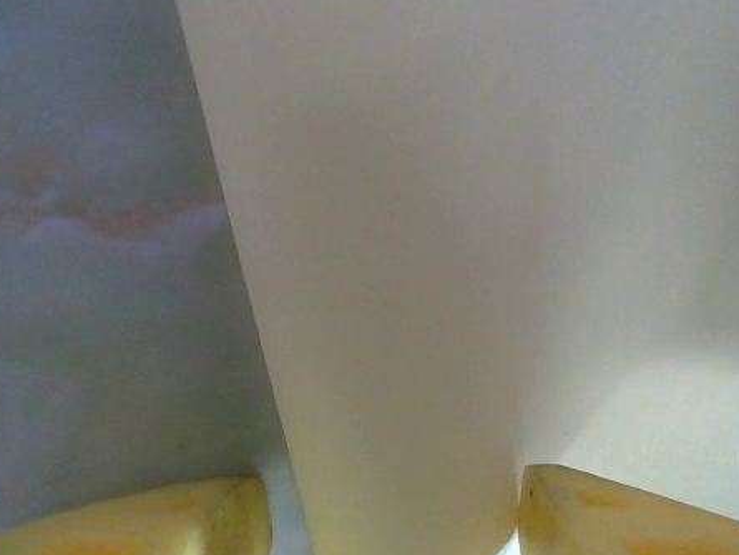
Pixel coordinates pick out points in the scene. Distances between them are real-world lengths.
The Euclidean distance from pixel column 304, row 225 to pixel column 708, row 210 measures 6.6 centimetres.
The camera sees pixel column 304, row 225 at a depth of 8.0 centimetres.
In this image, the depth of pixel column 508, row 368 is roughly 10.0 centimetres.
